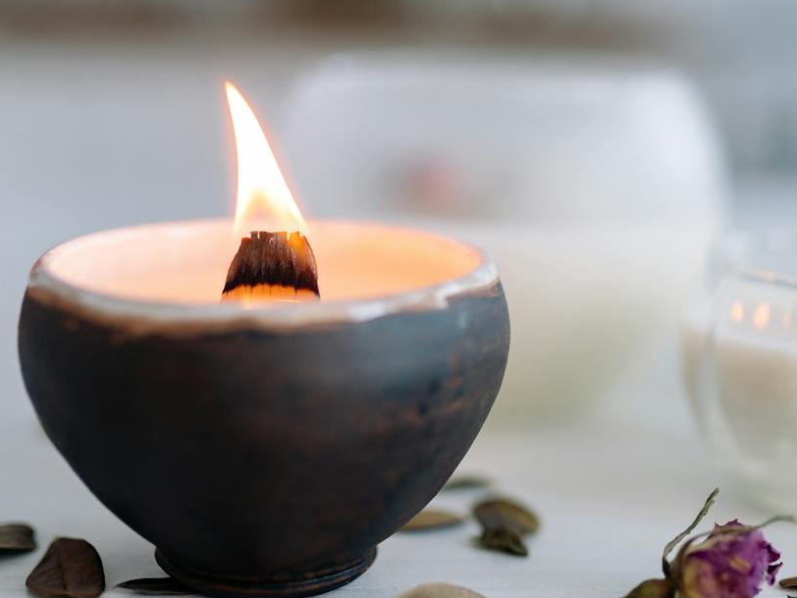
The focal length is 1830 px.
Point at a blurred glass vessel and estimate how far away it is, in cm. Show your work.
Pixel: (530, 194)
Edges: (314, 70), (695, 287)
Size in the image = sqrt((695 - 314)^2 + (287 - 70)^2) = 438 px
Real size: about 10.5 cm
Distance = focal length * real size / size in the image = 1830 * 10.5 / 438 = 43.9 cm
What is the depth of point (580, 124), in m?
0.44
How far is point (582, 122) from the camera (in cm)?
44.1
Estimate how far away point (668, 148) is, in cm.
45.1
